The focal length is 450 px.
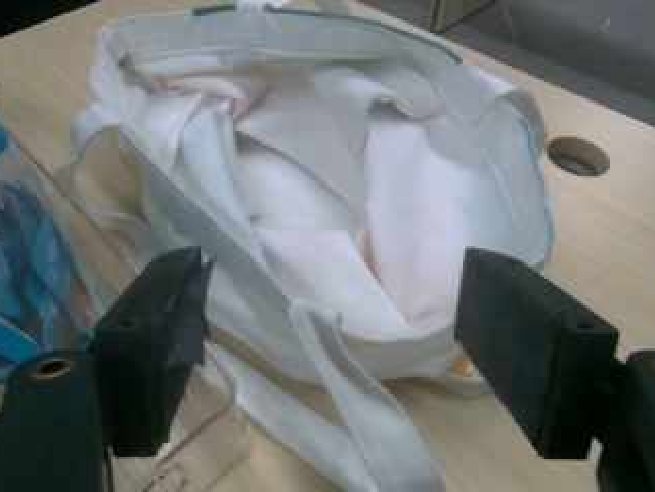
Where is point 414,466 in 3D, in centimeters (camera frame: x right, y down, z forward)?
(3.2, 8.2, 16.8)

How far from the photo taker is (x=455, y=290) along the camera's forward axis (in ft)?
0.84

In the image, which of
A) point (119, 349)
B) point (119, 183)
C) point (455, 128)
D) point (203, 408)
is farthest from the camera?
point (119, 183)

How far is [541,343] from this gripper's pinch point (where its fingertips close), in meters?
0.05

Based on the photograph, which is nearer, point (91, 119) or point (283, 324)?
point (283, 324)

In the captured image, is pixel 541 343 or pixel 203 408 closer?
pixel 541 343

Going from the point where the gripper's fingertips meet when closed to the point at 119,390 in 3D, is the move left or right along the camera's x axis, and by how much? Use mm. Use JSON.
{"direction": "left", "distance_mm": 31}

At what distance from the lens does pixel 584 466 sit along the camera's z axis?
242mm

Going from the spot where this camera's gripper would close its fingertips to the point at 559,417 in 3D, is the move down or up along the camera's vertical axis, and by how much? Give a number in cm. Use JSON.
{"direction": "down", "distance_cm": 2.1}

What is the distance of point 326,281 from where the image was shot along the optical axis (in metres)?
0.25

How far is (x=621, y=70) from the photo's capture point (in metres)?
1.52

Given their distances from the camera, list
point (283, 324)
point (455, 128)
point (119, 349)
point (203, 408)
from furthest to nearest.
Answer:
point (455, 128)
point (203, 408)
point (283, 324)
point (119, 349)

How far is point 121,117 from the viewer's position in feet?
1.02

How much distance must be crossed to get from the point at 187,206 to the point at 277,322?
2.93 inches

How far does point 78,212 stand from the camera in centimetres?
32.5

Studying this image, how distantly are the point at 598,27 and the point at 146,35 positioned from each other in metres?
1.86

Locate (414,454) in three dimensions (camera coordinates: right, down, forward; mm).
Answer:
(32, 78, 170)

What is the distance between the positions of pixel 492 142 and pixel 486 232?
5.2 centimetres

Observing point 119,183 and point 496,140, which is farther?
point 119,183

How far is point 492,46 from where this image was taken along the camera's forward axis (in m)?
1.58

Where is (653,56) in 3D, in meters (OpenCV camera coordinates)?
(1.089, -0.636, 1.581)

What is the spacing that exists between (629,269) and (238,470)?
28.5 cm

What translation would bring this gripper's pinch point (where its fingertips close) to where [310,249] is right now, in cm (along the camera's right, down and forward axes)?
(-1.0, -0.5, 15.0)

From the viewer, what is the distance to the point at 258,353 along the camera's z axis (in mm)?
243

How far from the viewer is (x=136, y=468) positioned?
0.22 metres

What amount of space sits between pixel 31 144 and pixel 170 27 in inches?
6.47

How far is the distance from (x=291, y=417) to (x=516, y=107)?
21.3 cm
